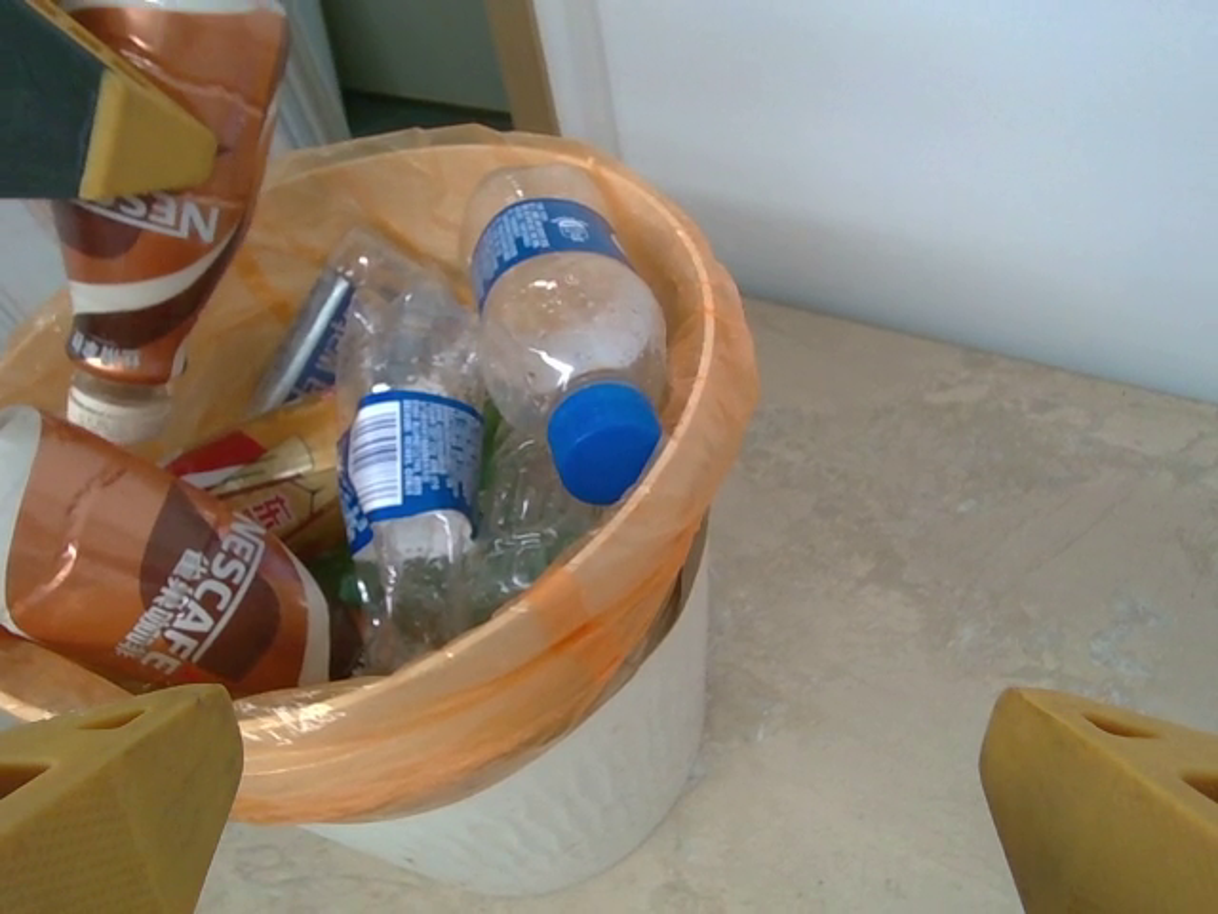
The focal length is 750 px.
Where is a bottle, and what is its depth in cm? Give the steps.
Pixel: (573, 357)
Edge pixels: (479, 348), (662, 321)
Apparent span = √((662 - 479)² + (348 - 321)²) = 185 px
Real span ≈ 5.7 cm
Depth = focal length · real span / apparent span = 750 · 5.7 / 185 = 23.1 cm
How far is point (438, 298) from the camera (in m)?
0.27
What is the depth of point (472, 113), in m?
2.64
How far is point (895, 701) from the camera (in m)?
0.44
